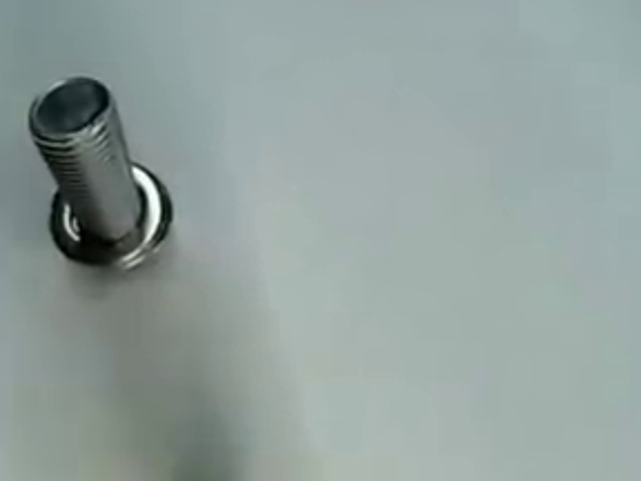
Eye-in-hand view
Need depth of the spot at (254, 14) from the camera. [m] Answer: 0.201 m
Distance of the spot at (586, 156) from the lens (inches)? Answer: 8.7 in
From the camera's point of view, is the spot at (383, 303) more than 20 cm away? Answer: no
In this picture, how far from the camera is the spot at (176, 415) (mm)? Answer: 126 mm
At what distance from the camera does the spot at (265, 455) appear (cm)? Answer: 12.8 cm
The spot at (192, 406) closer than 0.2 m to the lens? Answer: yes
